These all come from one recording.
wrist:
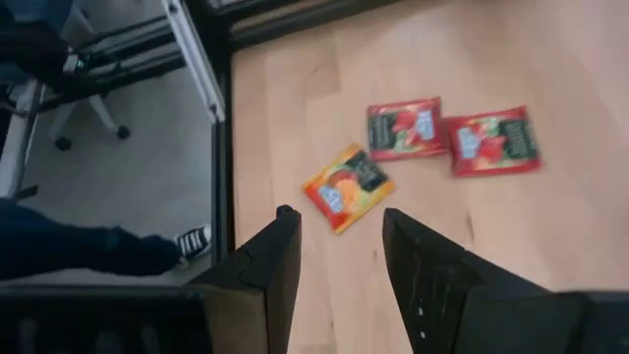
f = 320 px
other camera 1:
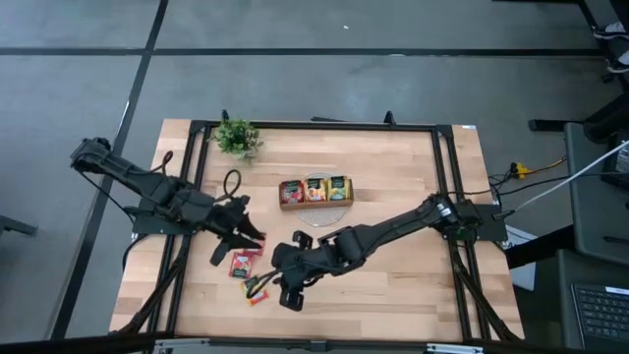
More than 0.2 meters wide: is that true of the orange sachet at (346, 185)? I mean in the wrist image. no
